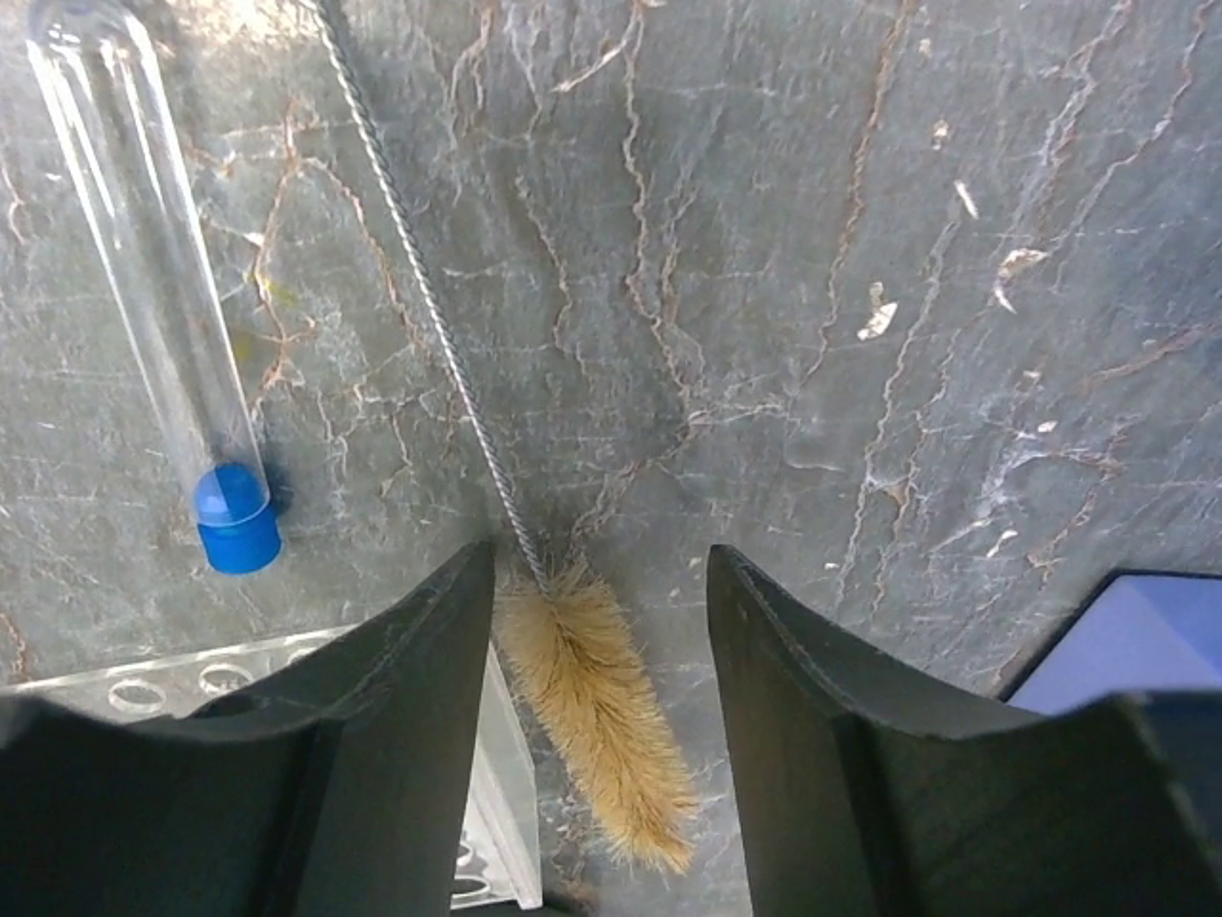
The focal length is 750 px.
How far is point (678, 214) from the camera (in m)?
0.114
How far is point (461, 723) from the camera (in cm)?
11.4
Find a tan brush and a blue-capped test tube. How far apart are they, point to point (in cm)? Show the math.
Tan brush: pixel (562, 629), depth: about 16.9 cm
Blue-capped test tube: pixel (90, 48), depth: about 9.1 cm
Offset across the image: about 10.3 cm
Depth offset = 16.9 - 9.1 = 7.8 cm
Distance = sqrt(offset across the image^2 + depth offset^2) = sqrt(10.3^2 + 7.8^2) = 12.9 cm
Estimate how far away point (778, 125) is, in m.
0.108
